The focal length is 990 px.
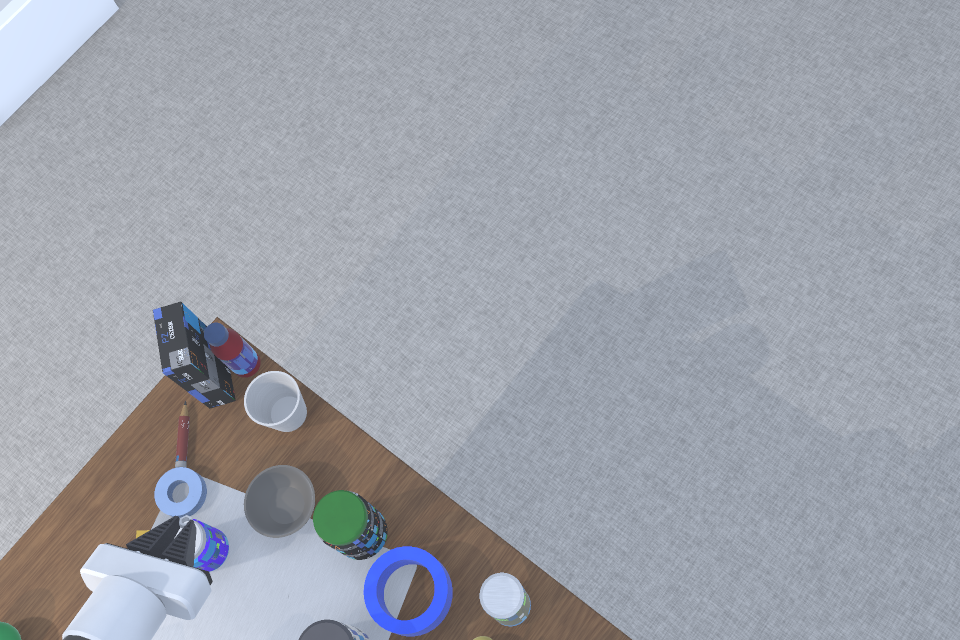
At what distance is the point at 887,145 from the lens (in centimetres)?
217.7

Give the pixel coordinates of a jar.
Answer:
[350,524]

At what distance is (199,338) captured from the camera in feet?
4.439

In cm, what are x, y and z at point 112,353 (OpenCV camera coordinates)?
(-81.8, 7.5, 220.6)

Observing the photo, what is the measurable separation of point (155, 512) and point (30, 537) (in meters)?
0.183

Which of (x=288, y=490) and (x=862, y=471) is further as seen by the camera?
(x=862, y=471)

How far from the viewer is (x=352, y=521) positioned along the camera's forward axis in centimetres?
122.8

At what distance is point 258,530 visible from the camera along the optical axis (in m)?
1.332

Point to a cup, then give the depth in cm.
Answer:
(275,401), 142.8 cm

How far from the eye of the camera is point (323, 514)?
123.5 cm

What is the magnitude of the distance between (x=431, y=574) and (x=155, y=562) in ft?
1.275

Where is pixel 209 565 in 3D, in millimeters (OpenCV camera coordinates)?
(-361, 327, 1322)

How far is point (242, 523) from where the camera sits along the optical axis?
137.5 cm

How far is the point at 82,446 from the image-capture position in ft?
7.002

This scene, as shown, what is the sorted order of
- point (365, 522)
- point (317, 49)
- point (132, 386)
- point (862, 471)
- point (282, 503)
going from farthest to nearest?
point (317, 49), point (132, 386), point (862, 471), point (282, 503), point (365, 522)

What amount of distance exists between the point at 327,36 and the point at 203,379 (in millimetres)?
1361

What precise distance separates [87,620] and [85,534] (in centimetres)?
49.4

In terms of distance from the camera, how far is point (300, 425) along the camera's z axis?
1414 millimetres

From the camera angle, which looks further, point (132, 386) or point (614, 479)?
point (132, 386)
